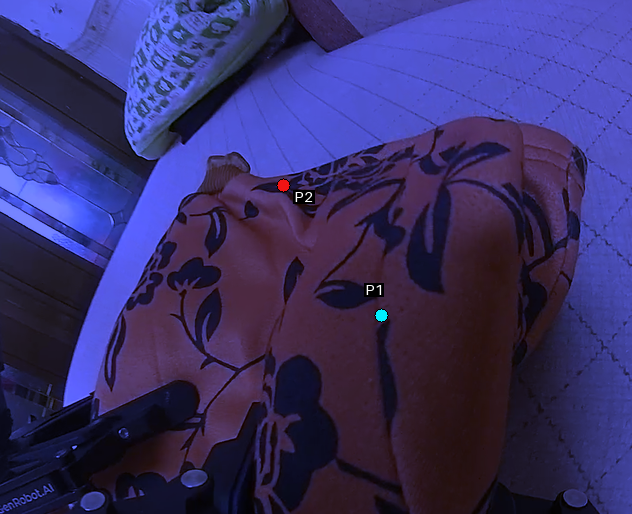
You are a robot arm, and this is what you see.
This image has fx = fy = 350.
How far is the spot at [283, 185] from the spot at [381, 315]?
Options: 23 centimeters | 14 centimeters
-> 14 centimeters
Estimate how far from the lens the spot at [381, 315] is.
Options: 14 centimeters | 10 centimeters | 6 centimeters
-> 6 centimeters
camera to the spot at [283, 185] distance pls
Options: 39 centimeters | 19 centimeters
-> 19 centimeters
